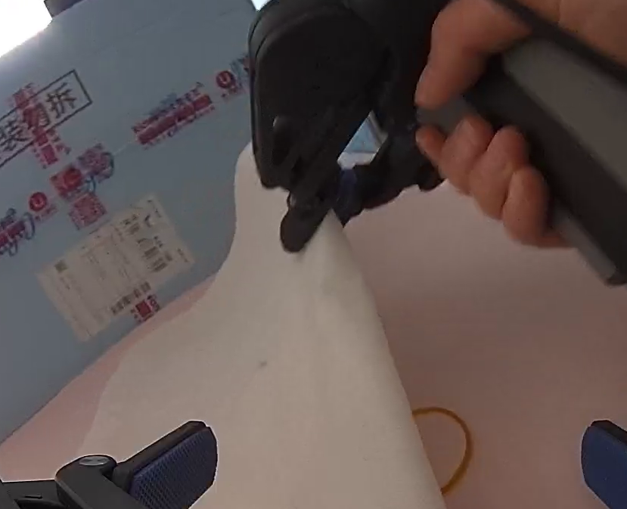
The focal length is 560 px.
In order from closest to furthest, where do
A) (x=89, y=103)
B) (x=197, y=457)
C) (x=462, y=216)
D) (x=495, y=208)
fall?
(x=197, y=457), (x=495, y=208), (x=462, y=216), (x=89, y=103)

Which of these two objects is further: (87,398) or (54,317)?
(54,317)

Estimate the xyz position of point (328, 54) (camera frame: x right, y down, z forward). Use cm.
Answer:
(0.4, -6.7, 18.2)

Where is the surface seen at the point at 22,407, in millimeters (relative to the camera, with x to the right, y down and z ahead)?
(-273, 133, 458)

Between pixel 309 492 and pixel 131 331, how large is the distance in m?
0.359

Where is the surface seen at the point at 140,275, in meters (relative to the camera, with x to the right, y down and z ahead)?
(-0.158, 0.018, 0.497)

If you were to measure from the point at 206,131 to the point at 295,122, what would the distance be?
32.0 cm

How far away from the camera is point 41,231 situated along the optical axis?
0.458m

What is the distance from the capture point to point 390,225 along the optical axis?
400 mm

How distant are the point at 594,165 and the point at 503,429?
99mm

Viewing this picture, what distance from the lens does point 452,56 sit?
155 millimetres

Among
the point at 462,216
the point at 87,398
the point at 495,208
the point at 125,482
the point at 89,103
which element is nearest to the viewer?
the point at 125,482

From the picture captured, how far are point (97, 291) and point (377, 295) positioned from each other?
282 millimetres

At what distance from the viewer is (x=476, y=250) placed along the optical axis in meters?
0.302

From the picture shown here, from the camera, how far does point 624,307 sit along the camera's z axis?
0.649 ft

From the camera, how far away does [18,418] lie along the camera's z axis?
45.7cm

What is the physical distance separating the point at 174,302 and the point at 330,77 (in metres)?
0.353

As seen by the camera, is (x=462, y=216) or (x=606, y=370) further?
(x=462, y=216)

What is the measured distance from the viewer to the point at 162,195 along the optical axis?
1.636ft

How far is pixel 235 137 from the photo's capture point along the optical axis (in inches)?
20.36

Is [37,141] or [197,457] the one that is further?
[37,141]

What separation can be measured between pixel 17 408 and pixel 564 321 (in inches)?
18.28

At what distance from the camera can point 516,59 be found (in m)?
0.147
